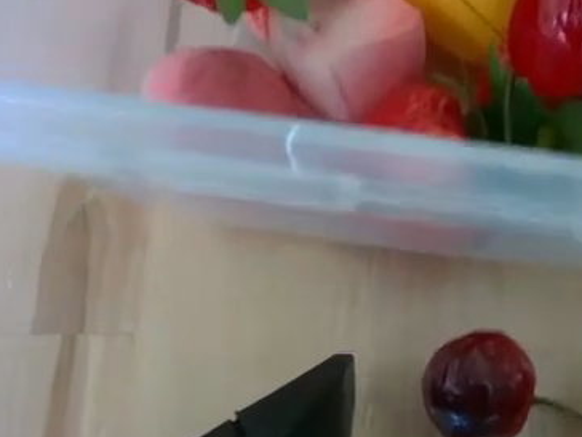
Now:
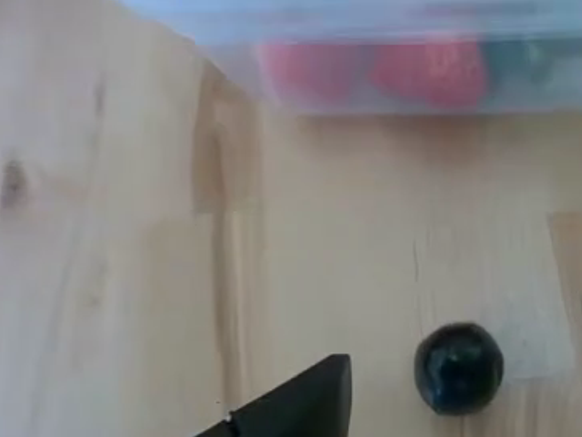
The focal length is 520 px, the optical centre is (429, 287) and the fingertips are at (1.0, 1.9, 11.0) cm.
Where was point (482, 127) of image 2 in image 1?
[462, 268]
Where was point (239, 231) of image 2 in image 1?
[98, 358]
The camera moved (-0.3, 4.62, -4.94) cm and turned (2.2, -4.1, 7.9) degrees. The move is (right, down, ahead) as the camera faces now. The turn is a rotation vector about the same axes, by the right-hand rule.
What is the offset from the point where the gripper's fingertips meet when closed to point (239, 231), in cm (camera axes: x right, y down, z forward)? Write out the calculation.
Match in image 1: (98, 358)
Lens distortion: small
Corrected for the turn = (98, 358) rotated by (-2.2, 4.1, -7.9) degrees = (159, 416)
Parallax in y = 416 − 231 = 185 px
Pixels from centre = 416 − 287 = 129 px
Depth = (focal length × move down − pixels from centre × move ahead) ÷ parallax = (520 × 4.62 − 129 × (-4.94)) ÷ 185 = (2402.4 − (-637.26)) ÷ 185 = 3039.66 ÷ 185 = 16.4 cm
Right of the camera = (x − centre x) × depth ÷ focal length = (239 − 429) × 16.4 ÷ 520 = -6.0 cm
Down from the camera = (y − centre y) × depth ÷ focal length = (231 − 287) × 16.4 ÷ 520 = -1.8 cm
From the fingertips = (right, down, depth) − fingertips = (-6.0, -1.8, 16.4) − (1.0, 1.9, 11.0) = (-7.0, -3.7, 5.4) cm
Between the fingers? no
